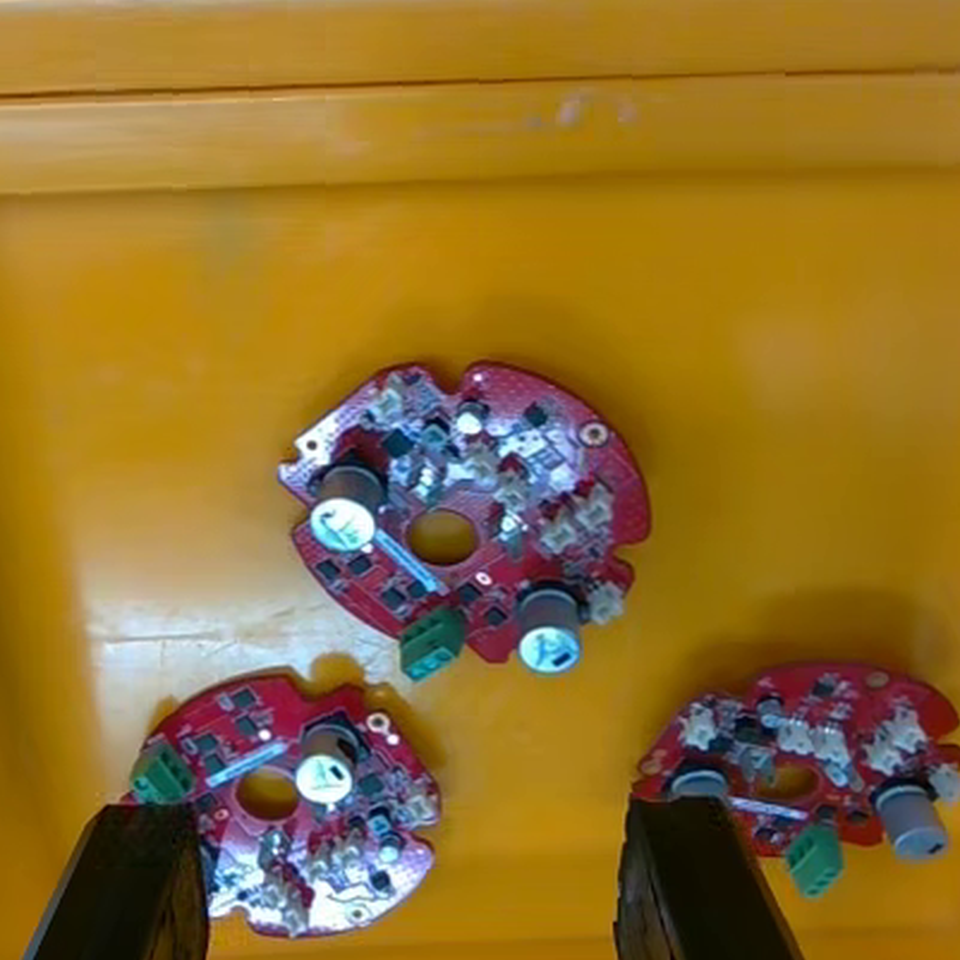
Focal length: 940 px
Estimate the distance between the camera and the round red circuit board @ <781, 752>. A rough figure will do. -> roughly 269 millimeters
Teleop here, how wide is the silver cylinder @ <913, 827> so I can set the jaws? A rough figure will do. -> roughly 16 millimeters
The silver cylinder @ <913, 827> is how far from the camera? A rough figure will do. -> roughly 268 millimeters
